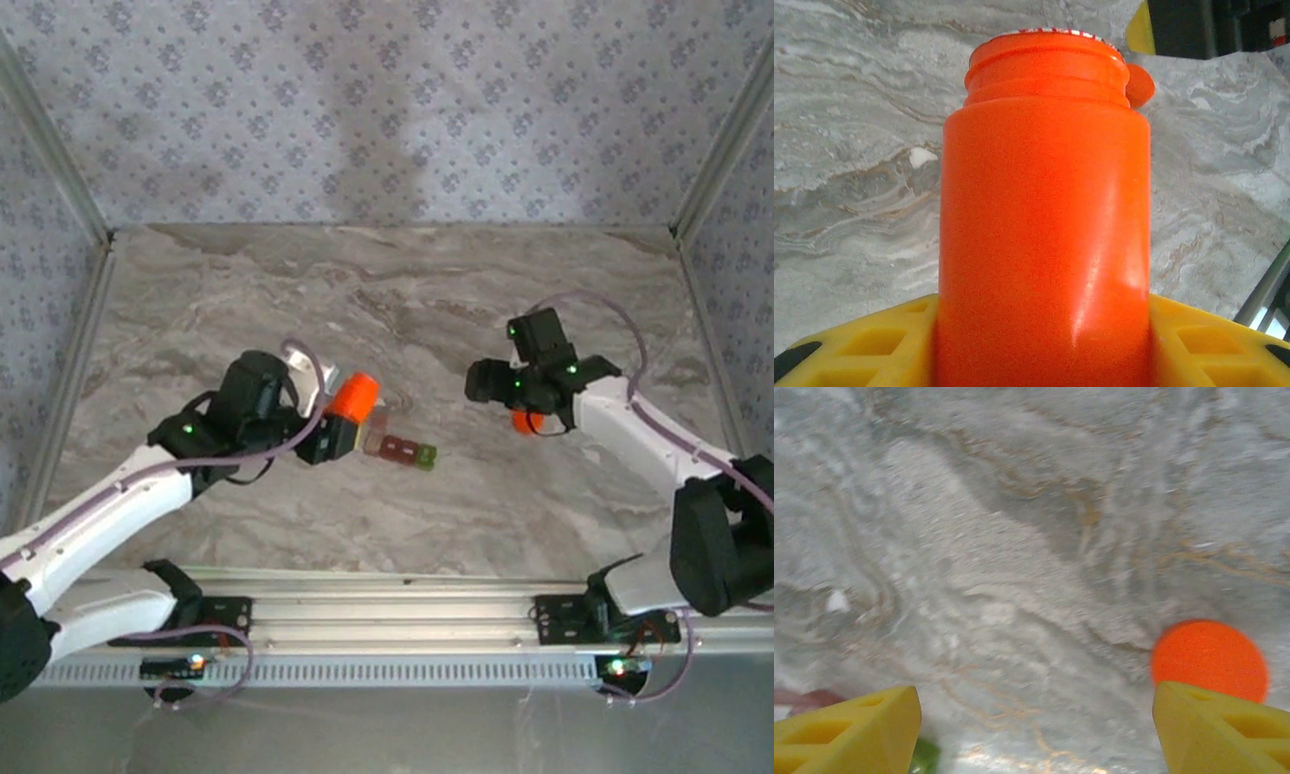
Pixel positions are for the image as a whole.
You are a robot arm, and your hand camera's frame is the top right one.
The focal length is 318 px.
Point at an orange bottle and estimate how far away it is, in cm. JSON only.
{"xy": [1044, 218], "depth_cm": 6.0}
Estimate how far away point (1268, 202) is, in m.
0.399
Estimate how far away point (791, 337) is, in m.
0.195
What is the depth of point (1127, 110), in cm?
6.8
